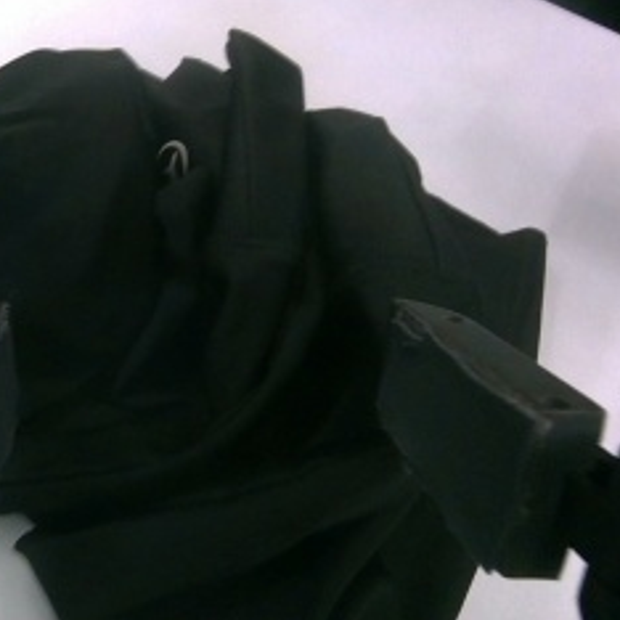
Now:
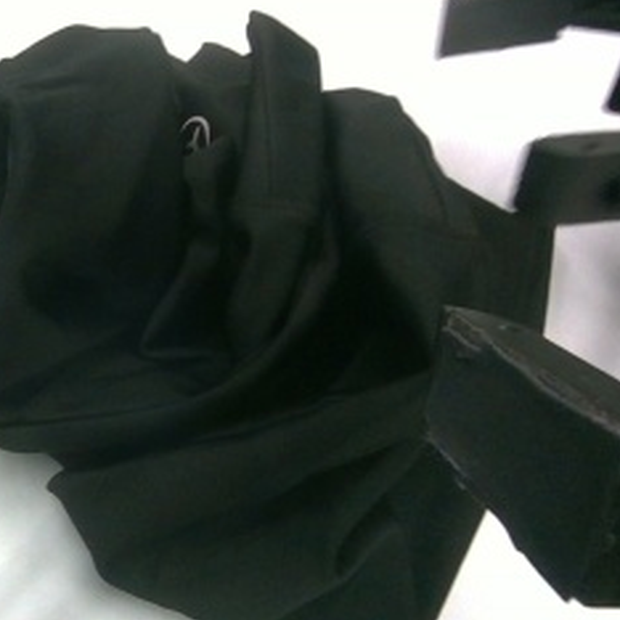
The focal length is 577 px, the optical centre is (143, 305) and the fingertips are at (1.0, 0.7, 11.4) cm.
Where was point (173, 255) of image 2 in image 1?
[147, 297]
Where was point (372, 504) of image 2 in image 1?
[360, 567]
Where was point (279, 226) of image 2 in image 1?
[259, 268]
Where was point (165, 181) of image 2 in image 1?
[137, 219]
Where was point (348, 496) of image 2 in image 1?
[335, 561]
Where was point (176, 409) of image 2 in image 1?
[151, 471]
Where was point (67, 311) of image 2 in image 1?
[29, 364]
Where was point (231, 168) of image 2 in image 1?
[208, 204]
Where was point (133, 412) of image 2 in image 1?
[102, 473]
